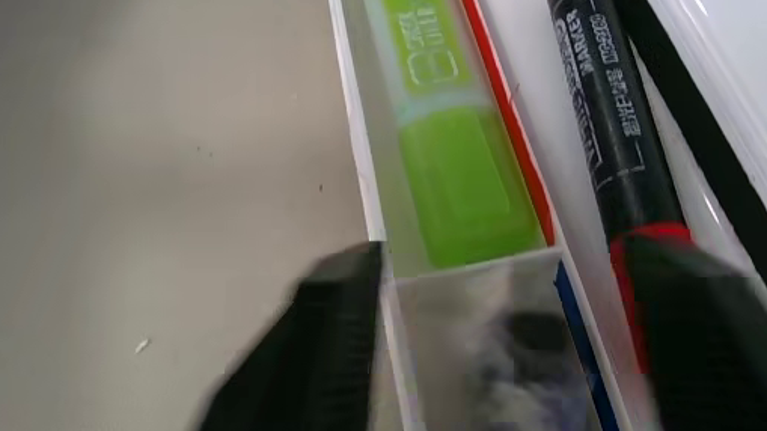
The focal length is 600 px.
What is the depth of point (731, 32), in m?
0.151
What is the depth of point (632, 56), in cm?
15.3
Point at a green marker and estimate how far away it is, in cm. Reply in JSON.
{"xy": [473, 205], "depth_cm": 13.5}
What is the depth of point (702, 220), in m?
0.146
